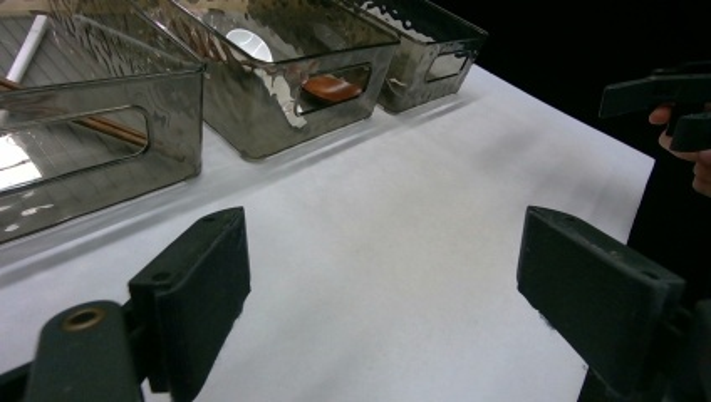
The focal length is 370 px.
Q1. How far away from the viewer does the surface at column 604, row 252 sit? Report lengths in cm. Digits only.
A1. 7.2

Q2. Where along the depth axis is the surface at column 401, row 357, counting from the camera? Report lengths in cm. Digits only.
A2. 18.8

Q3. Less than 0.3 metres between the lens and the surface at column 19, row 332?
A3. yep

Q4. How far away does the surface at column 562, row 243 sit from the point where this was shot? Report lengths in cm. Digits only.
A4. 8.1

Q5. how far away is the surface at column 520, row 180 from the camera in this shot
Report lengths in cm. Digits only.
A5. 35.5

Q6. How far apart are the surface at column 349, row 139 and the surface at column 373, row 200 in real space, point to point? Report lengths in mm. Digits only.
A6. 75

